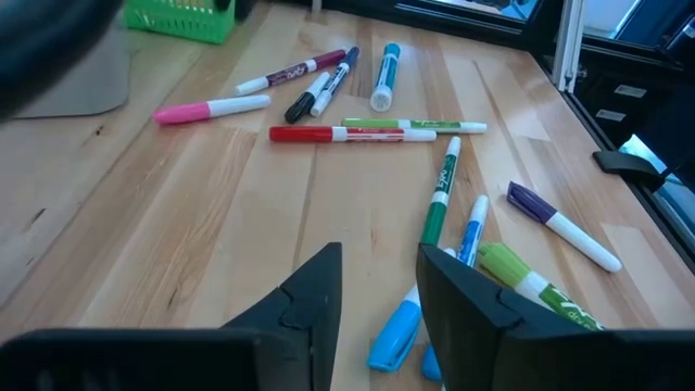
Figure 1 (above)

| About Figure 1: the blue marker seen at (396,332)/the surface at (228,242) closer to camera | The blue marker seen at (396,332). |
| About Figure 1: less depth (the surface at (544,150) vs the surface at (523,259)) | The surface at (523,259). |
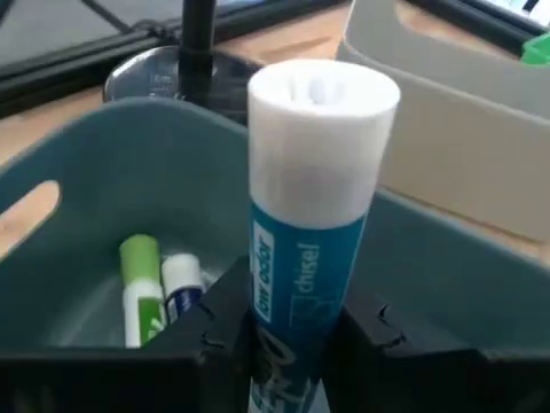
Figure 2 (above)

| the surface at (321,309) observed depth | 6.7 centimeters. |
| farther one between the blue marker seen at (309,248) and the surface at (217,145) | The surface at (217,145). |
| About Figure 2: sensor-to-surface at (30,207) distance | 18.9 centimeters. |
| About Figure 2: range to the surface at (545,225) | 24.7 centimeters. |
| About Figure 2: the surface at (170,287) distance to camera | 16.2 centimeters. |
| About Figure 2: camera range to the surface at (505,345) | 14.9 centimeters. |
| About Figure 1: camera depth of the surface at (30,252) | 17.1 centimeters. |
